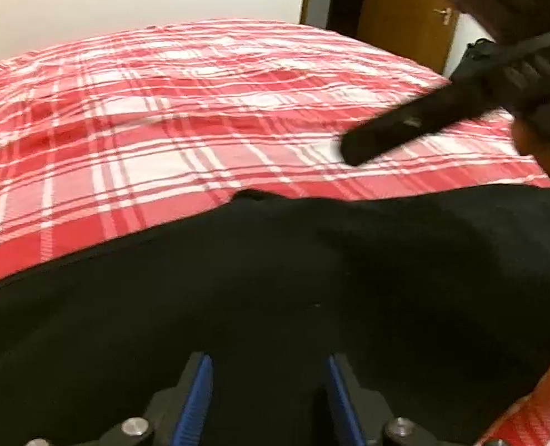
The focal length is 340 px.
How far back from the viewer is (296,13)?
226.3 centimetres

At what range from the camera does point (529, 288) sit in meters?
0.187

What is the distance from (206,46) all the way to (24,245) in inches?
27.08

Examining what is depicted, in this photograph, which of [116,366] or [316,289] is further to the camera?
[316,289]

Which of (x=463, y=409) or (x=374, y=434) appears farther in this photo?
(x=463, y=409)

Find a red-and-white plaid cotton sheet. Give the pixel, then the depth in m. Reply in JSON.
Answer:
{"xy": [144, 121], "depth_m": 0.302}

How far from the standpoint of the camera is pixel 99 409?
9.0 cm

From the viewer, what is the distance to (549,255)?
221 mm

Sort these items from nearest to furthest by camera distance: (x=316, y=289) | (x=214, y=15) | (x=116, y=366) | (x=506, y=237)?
(x=116, y=366) → (x=316, y=289) → (x=506, y=237) → (x=214, y=15)

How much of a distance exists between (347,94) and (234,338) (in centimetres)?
43.9

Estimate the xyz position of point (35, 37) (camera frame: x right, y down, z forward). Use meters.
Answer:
(-1.383, -1.188, 1.427)

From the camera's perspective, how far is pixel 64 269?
134 mm

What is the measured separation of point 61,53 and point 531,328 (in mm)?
1095

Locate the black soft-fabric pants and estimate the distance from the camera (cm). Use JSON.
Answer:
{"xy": [221, 298], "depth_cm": 13.6}

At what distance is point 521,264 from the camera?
20.5 centimetres

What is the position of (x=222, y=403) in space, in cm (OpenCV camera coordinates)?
(-1.8, 6.3, 10.6)

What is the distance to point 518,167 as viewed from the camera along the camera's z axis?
364 mm

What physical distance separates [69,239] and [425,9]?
9.669 feet

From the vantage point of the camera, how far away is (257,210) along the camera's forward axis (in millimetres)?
181
